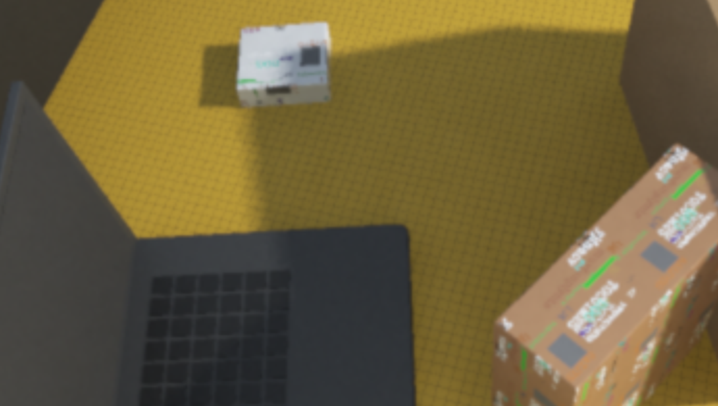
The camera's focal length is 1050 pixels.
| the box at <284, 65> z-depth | 36.6in |
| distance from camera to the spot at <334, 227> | 33.5in |
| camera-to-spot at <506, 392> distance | 25.7in |
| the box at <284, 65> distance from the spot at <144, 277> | 9.0in |
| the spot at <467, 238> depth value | 33.4in |
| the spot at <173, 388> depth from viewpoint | 30.9in |
